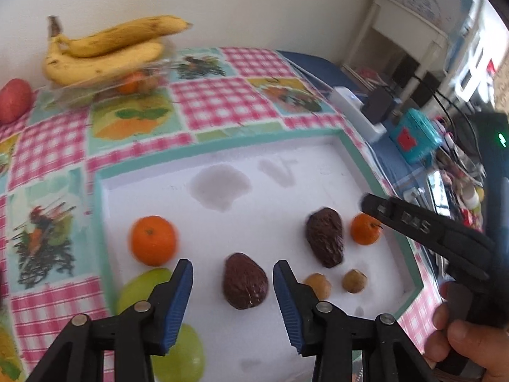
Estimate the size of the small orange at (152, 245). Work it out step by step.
Actual size ≈ 3.7 cm
Opposite edges: (152, 215), (152, 266)
Apparent size = 266 - 215 = 51 px
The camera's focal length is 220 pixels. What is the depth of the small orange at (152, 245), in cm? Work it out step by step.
Distance = focal length × actual size / apparent size = 220 × 3.7 / 51 = 16.0 cm
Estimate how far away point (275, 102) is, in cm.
28.3
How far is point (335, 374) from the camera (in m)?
0.043
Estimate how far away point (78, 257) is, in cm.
15.8
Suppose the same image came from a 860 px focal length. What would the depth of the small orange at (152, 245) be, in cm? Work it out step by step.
Distance = focal length × actual size / apparent size = 860 × 3.7 / 51 = 62.4 cm
